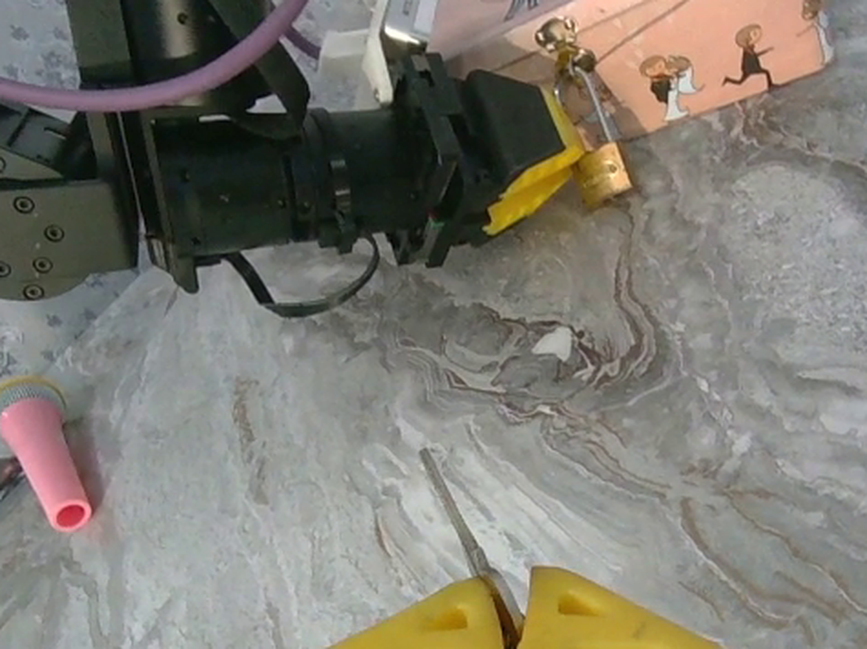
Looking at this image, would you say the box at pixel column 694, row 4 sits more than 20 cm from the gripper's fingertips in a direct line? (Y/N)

Y

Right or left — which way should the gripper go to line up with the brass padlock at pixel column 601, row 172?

right

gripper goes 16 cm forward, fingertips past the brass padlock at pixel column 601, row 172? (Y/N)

N

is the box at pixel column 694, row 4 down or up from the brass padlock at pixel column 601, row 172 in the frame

up

